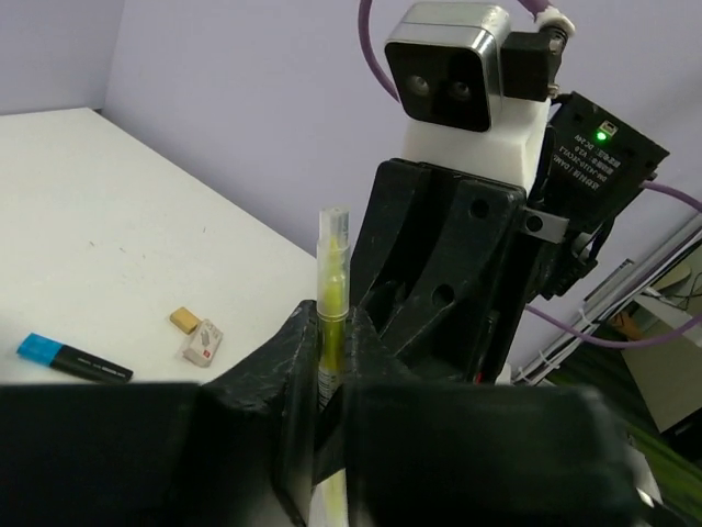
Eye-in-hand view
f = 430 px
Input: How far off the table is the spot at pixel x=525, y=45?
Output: 17.2 inches
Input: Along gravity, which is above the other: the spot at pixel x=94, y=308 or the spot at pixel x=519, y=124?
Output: the spot at pixel x=519, y=124
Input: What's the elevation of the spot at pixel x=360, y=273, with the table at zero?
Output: 13.4 inches
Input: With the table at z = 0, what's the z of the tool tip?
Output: 13.2 inches
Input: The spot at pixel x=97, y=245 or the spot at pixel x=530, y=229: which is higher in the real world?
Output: the spot at pixel x=530, y=229
